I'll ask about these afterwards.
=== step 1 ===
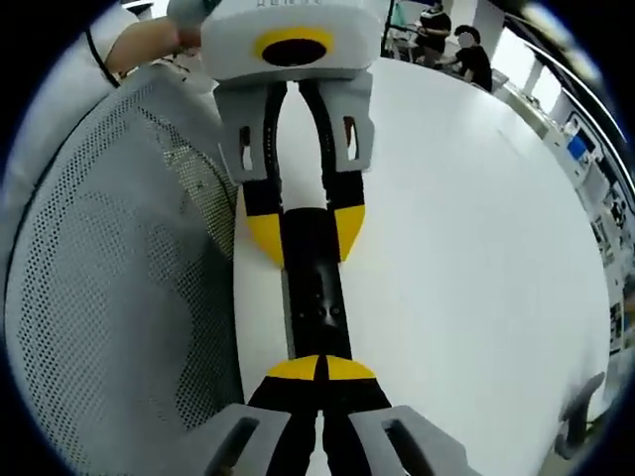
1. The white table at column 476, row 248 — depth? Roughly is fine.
17 centimetres.
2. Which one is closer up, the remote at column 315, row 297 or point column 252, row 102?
Point column 252, row 102.
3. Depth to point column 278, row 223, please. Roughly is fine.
13 centimetres.
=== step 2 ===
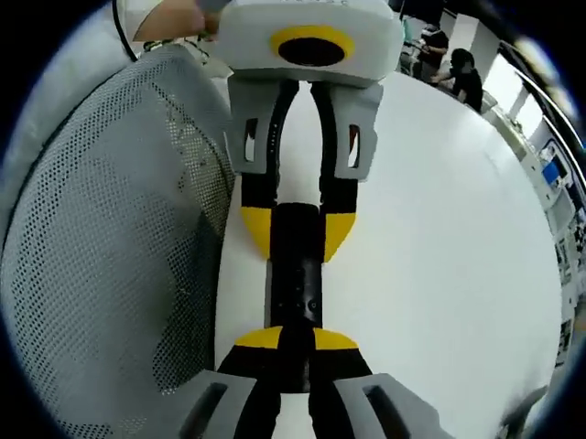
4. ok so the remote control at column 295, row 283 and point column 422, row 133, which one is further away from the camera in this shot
Point column 422, row 133.
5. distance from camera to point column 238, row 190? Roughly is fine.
18 centimetres.
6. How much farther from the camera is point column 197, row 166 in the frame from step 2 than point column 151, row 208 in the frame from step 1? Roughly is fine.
6 centimetres.
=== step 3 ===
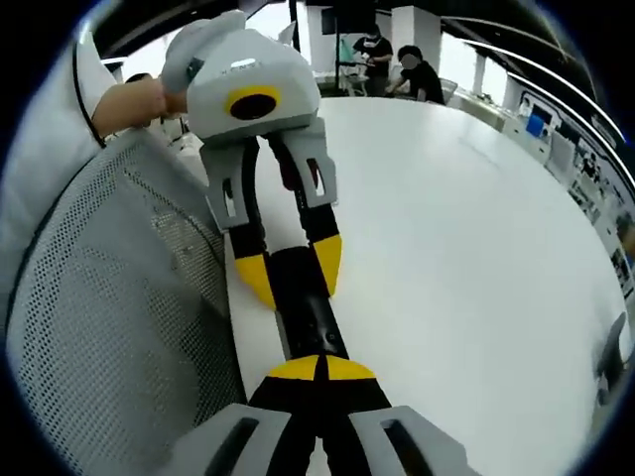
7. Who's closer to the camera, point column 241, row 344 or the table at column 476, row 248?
Point column 241, row 344.
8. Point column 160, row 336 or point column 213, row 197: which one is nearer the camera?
Point column 213, row 197.
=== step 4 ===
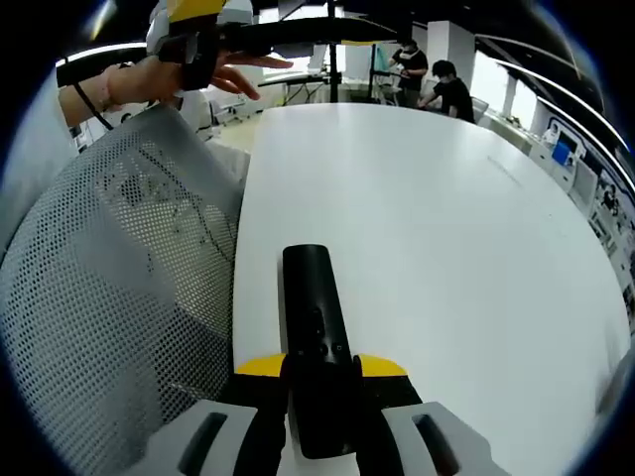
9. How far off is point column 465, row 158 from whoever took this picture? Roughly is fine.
33 centimetres.
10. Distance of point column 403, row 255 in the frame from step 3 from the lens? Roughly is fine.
19 centimetres.
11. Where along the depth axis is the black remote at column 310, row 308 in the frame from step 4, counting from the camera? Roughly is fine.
12 centimetres.
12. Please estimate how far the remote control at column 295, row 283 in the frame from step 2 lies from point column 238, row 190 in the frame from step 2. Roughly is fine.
11 centimetres.
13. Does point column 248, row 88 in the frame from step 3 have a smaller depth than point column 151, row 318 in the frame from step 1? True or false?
True.
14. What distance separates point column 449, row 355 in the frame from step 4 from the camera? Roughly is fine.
12 centimetres.
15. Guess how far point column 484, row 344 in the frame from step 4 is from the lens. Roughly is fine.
12 centimetres.
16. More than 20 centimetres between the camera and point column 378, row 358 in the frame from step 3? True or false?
False.
